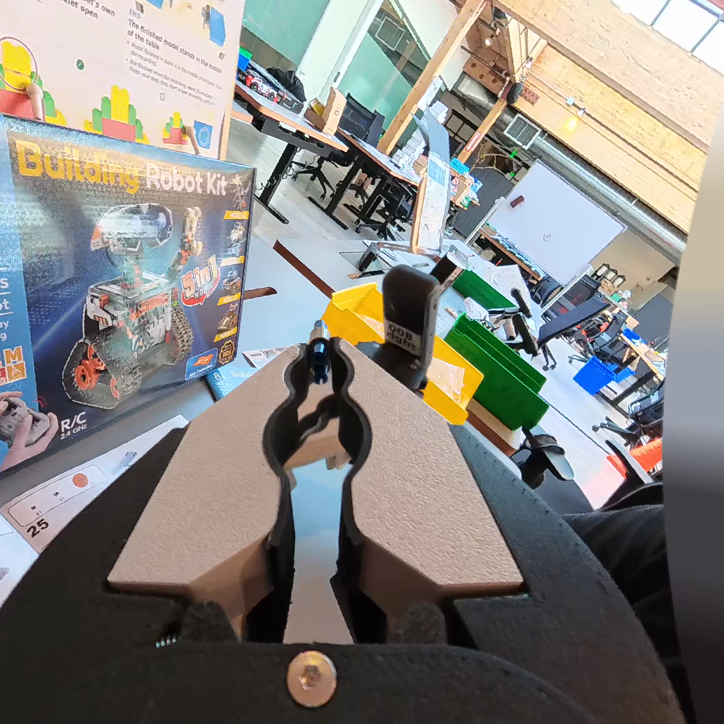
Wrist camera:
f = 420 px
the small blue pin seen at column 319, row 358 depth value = 0.138 m
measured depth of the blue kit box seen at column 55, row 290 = 0.270 m
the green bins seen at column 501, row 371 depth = 0.987 m
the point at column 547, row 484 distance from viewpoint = 1.476 m
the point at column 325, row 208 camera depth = 4.774 m
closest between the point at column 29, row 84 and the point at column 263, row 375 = the point at column 263, row 375
